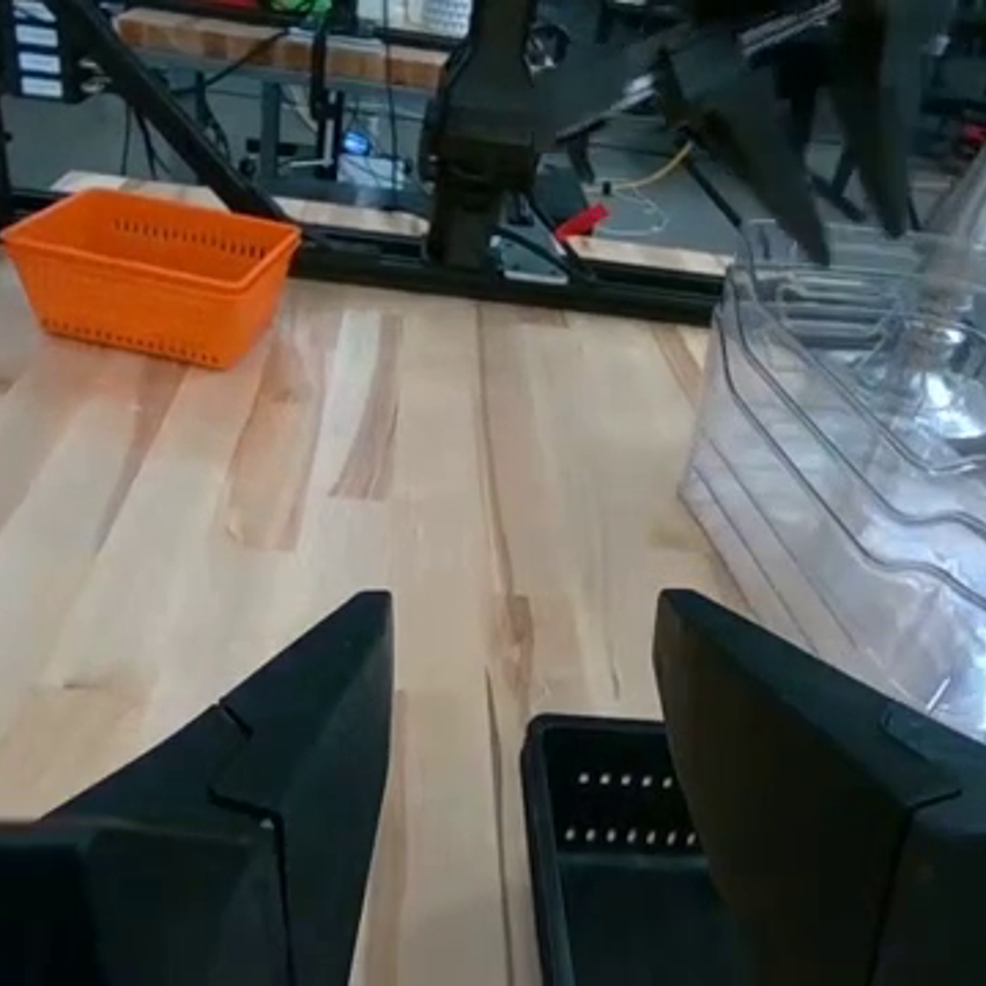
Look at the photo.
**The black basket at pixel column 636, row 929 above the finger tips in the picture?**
No.

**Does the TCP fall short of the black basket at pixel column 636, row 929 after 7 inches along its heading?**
No

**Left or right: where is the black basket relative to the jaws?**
Hmm, right.

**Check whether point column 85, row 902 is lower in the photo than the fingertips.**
Yes.

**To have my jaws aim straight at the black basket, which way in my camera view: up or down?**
Head down to aim at the black basket.

